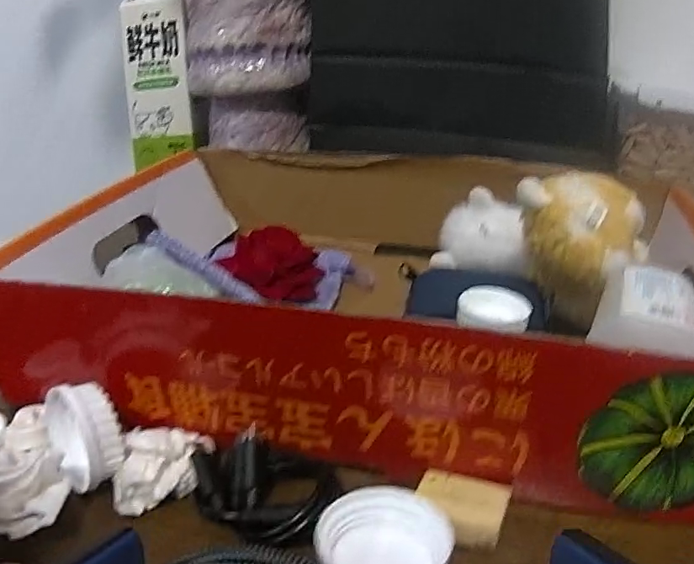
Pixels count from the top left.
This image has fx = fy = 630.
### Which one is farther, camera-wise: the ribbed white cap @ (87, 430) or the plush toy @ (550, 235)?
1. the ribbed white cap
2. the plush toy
2

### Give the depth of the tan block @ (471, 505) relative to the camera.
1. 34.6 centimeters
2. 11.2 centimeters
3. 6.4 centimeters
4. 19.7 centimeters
4

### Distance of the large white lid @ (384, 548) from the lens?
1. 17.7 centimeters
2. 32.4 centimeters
1

